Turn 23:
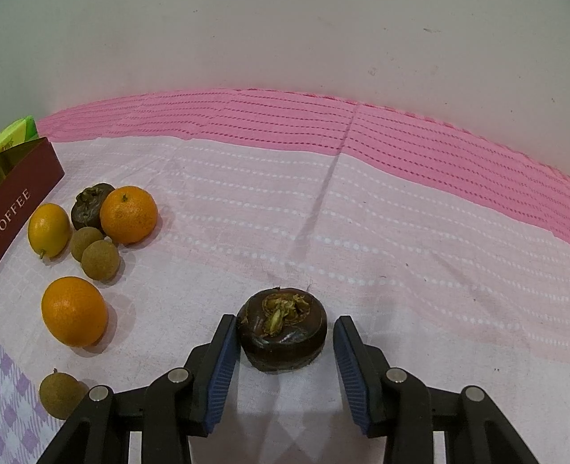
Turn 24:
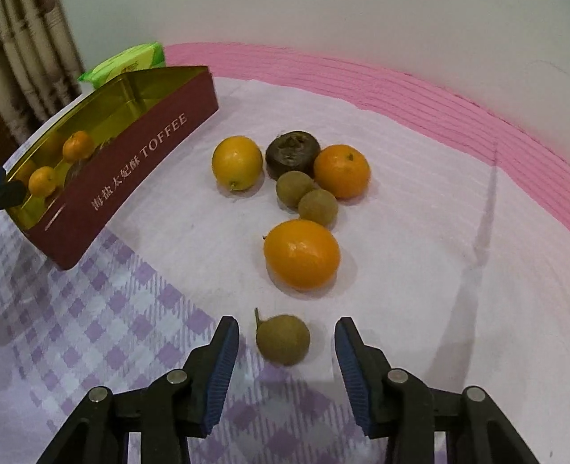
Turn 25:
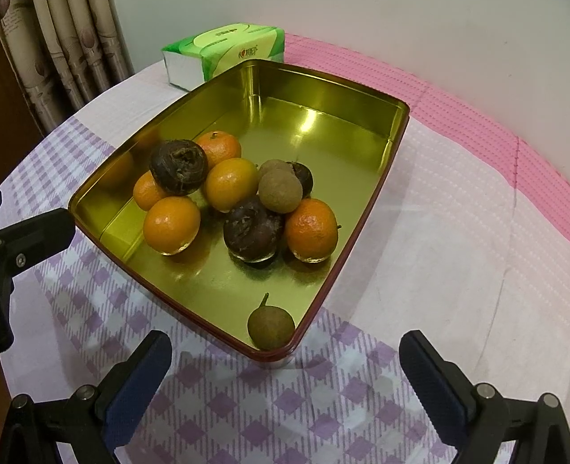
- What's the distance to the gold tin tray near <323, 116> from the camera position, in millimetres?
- around 269 millimetres
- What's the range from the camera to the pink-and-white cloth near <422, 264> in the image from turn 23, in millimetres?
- around 150 millimetres
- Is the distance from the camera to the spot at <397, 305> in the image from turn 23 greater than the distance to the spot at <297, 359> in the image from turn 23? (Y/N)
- Y
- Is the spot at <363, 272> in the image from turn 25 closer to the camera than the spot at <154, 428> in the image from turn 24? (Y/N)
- N
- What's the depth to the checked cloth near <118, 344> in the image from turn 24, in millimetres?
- around 133 millimetres
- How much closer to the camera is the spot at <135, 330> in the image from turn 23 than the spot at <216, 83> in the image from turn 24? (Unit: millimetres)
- 206 millimetres
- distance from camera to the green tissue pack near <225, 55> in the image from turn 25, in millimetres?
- around 264 millimetres
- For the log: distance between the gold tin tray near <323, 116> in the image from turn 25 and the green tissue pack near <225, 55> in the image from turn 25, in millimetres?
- around 136 millimetres
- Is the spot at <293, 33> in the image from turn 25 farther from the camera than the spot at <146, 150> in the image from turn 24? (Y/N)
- Y
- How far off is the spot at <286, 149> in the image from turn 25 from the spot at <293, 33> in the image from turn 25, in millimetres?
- around 370 millimetres
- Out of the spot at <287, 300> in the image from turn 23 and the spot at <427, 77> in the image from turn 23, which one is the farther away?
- the spot at <427, 77> in the image from turn 23
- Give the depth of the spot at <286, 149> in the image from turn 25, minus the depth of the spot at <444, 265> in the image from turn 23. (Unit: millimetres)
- 89 millimetres
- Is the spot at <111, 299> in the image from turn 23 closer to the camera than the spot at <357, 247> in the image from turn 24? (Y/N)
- Y
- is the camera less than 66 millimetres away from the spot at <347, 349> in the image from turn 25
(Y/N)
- N
